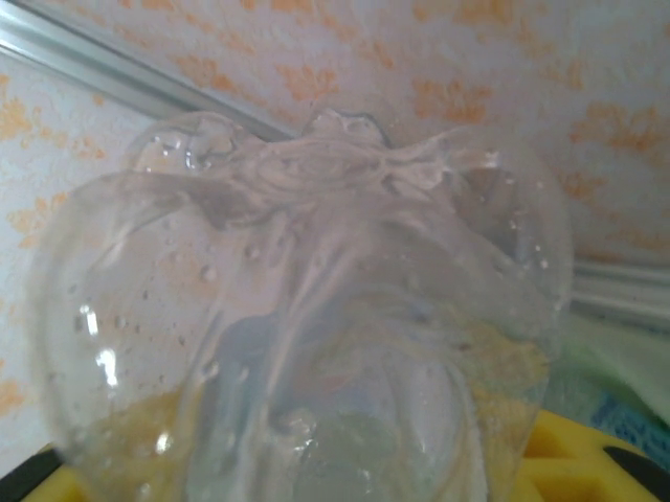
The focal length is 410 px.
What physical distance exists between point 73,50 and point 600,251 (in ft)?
1.67

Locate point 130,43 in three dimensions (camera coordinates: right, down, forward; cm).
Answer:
(-15.5, -15.2, 30.1)

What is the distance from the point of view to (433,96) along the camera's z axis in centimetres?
23.4

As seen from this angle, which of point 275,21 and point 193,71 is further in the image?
point 193,71

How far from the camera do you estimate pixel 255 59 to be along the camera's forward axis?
0.858 feet

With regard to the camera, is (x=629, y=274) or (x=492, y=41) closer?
(x=492, y=41)

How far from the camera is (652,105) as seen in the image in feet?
0.59

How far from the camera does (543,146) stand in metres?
0.25

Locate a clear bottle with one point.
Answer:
[314, 315]

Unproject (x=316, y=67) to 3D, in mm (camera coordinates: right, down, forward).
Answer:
(-14, -109, 246)

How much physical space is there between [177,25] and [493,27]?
19.0 cm

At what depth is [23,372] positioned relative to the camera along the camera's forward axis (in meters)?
0.34

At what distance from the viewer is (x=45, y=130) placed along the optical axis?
32.6cm

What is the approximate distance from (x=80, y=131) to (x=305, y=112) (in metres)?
0.19

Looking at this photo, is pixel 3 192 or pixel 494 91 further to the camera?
pixel 3 192

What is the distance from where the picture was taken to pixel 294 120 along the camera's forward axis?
0.35 metres

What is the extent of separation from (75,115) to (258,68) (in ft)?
0.57

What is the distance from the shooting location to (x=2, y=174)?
316 millimetres
